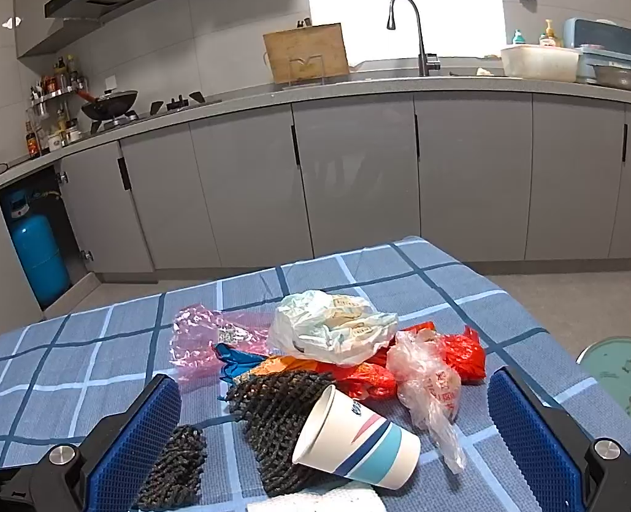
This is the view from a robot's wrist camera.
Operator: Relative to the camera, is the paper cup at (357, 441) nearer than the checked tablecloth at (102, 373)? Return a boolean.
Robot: true
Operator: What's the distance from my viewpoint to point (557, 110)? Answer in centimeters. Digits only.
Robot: 105.3
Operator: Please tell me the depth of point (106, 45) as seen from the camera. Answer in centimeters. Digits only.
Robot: 182.7
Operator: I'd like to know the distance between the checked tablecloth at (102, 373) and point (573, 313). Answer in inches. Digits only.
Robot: 54.5
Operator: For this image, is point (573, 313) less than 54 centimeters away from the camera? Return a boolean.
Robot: false
